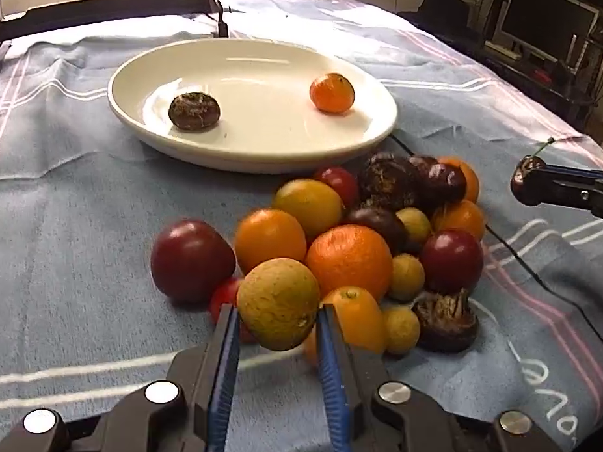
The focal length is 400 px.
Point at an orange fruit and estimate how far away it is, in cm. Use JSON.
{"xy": [351, 253], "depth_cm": 18.8}
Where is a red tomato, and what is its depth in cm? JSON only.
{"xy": [344, 183], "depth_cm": 25.3}
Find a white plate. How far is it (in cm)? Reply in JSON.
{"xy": [268, 131], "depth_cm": 33.1}
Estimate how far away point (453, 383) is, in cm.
15.4
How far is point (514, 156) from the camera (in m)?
0.377
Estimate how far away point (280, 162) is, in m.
0.253
